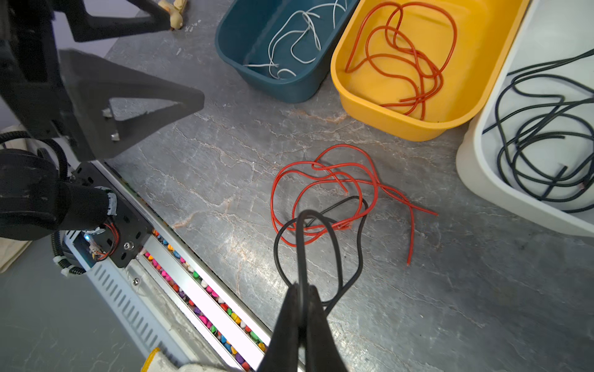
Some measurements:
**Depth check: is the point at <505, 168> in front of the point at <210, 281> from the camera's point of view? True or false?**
true

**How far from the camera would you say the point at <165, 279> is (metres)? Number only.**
0.306

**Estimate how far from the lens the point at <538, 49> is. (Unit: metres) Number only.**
0.259

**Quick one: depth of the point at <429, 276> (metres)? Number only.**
0.236

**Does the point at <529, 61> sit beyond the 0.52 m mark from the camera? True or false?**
false

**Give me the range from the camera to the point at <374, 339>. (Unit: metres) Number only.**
0.234

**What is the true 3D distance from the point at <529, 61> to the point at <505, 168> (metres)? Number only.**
0.136

